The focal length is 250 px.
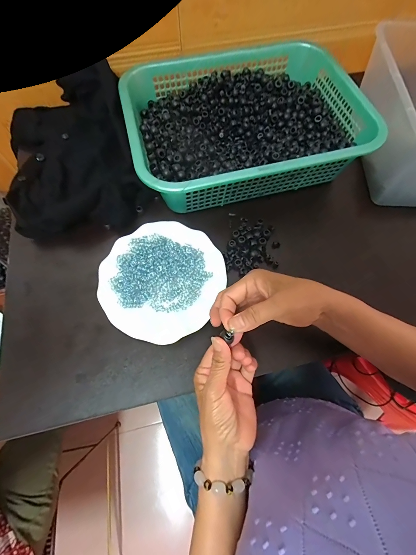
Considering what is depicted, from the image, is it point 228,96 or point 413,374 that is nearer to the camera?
point 413,374

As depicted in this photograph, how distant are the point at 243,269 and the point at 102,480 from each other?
86.9cm

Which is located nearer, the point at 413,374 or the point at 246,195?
the point at 413,374

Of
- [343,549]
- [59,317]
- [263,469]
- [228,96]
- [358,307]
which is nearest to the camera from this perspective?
[343,549]

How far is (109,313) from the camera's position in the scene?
35.4cm

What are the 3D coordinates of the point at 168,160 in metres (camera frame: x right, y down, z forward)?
(-0.062, -0.186, 0.401)

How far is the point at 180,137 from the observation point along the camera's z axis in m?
0.429

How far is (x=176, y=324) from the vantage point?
1.179 feet

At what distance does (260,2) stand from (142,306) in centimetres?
59.7

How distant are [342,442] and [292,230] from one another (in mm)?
476

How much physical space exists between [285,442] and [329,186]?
470 millimetres

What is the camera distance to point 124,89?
416 millimetres

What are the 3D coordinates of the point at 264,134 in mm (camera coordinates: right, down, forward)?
(104, -263, 462)

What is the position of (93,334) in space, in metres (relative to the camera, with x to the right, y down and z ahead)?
(-0.165, 0.082, 0.363)

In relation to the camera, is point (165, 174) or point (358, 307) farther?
point (165, 174)

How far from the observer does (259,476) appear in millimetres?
242

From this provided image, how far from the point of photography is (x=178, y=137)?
429 millimetres

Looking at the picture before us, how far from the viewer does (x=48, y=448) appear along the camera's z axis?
1.934 feet

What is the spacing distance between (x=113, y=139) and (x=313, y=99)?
361mm

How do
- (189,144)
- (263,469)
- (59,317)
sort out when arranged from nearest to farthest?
(263,469)
(59,317)
(189,144)

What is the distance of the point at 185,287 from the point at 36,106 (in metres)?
0.467

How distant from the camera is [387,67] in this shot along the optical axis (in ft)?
1.258

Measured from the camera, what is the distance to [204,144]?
0.444m
